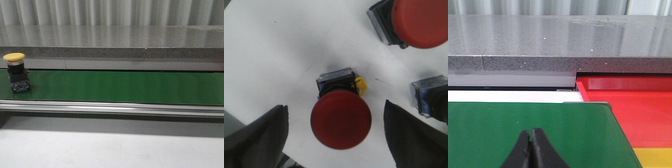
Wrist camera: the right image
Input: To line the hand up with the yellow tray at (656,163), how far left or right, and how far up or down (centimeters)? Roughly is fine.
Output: Right 18cm / down 15cm
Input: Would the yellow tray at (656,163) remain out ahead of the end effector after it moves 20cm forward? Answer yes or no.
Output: No
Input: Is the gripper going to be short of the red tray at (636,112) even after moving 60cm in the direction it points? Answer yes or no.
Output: No
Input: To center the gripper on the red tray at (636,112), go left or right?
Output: Right
